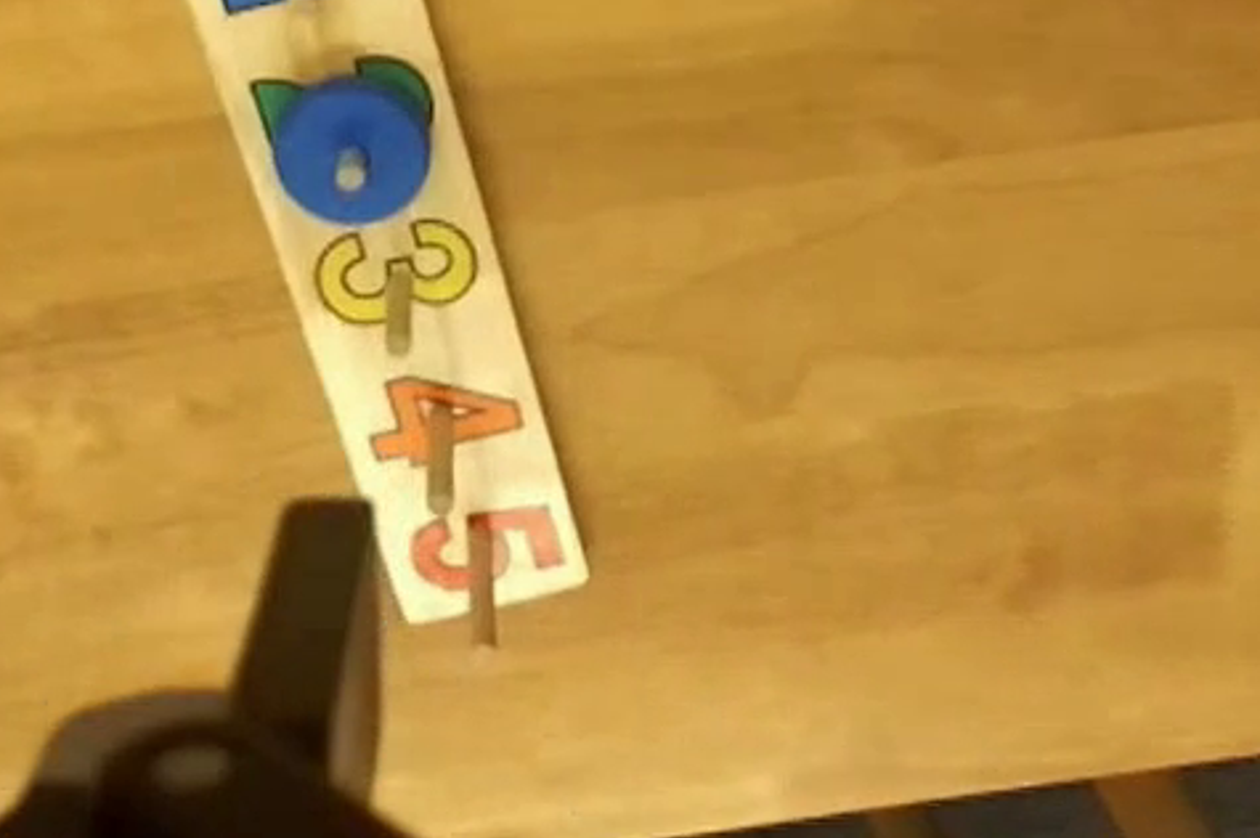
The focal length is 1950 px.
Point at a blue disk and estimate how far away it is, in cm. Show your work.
Location: (351, 136)
Endpoints: (271, 151), (428, 151)
Span in pixels = 428 - 271 = 157 px
Real span ≈ 3.8 cm
Depth = focal length · real span / span in pixels = 1950 · 3.8 / 157 = 47.2 cm
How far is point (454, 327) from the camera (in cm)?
50.9
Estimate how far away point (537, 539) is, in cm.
54.8
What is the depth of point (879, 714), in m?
0.594
